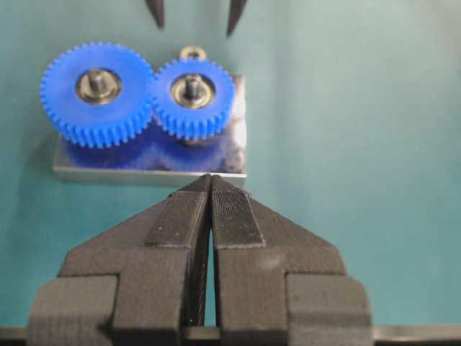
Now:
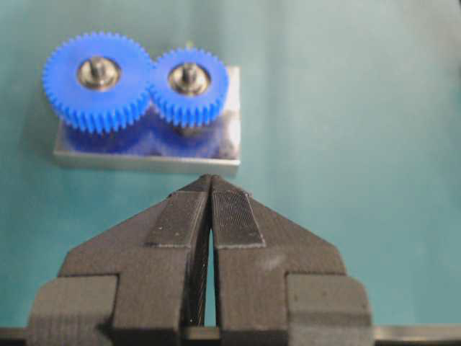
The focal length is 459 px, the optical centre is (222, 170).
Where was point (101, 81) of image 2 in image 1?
[101, 95]
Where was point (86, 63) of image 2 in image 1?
[85, 76]
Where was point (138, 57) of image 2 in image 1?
[139, 68]
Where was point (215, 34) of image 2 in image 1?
[218, 41]
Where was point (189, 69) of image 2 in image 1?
[193, 80]
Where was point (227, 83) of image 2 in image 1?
[232, 94]
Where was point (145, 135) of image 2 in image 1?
[148, 149]
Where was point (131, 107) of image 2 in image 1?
[132, 120]
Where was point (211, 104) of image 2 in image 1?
[216, 116]
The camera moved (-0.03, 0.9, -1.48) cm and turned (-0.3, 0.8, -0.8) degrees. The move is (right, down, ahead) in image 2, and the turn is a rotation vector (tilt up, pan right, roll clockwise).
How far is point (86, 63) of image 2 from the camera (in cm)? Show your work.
Match in image 1: (85, 76)
Lens distortion: small
Without the rotation = (85, 76) rotated by (0.3, -0.8, 0.8) degrees = (79, 71)
Disparity in y = 71 - 63 = 8 px, too small to triangulate
Depth by eye ≈ 35.3 cm
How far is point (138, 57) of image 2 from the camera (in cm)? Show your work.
Match in image 1: (139, 68)
Lens distortion: small
Without the rotation = (139, 68) rotated by (0.3, -0.8, 0.8) degrees = (134, 64)
Disparity in y = 64 - 57 = 7 px, too small to triangulate
Depth by eye ≈ 36.2 cm
